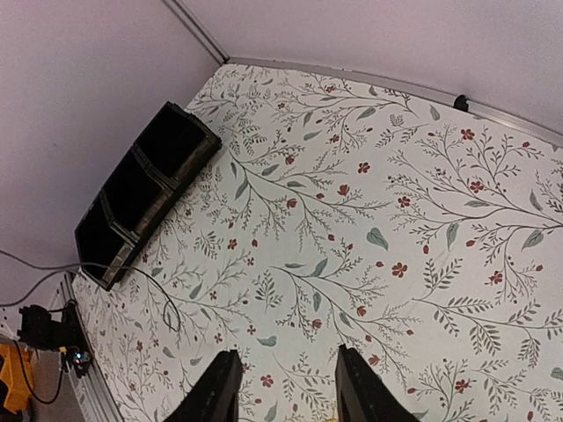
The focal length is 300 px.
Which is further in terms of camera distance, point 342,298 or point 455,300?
point 342,298

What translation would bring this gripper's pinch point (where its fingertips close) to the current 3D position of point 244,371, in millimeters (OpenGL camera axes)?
(-48, -150, -241)

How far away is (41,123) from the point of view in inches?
19.87

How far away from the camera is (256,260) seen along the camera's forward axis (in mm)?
398

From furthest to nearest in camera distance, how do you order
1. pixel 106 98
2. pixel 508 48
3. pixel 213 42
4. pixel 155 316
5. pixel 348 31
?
pixel 213 42, pixel 106 98, pixel 155 316, pixel 348 31, pixel 508 48

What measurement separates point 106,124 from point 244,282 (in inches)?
21.09

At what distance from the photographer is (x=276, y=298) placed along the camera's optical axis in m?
0.359

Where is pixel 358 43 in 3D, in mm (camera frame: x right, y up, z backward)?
(119, 260, -412)

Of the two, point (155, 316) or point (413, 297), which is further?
point (155, 316)

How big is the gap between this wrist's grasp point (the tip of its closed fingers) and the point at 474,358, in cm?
24.6

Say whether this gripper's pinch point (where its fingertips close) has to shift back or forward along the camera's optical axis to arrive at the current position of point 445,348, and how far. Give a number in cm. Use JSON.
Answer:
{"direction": "forward", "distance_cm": 15.2}

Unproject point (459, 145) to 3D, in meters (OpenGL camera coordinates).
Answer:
(0.221, 0.079, -0.324)

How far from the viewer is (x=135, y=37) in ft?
1.873

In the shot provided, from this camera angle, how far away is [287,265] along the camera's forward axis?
37.2cm

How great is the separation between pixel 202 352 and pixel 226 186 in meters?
0.263

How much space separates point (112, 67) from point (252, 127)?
1.287 ft

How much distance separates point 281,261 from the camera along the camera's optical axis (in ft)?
1.245

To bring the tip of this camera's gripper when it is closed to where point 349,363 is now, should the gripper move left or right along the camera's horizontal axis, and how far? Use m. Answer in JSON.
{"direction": "right", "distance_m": 0.020}

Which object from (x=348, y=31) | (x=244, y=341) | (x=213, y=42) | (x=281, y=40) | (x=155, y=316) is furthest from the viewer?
(x=213, y=42)

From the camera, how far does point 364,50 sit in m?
0.418

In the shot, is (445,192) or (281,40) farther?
(281,40)

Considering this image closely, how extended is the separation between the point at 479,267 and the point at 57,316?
2.958 ft

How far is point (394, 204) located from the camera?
33.8cm

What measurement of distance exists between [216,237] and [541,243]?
432mm

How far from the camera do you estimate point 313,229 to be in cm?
37.6

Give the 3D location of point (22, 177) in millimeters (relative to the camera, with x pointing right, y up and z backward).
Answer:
(-608, 74, -514)

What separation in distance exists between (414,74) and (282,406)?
485mm
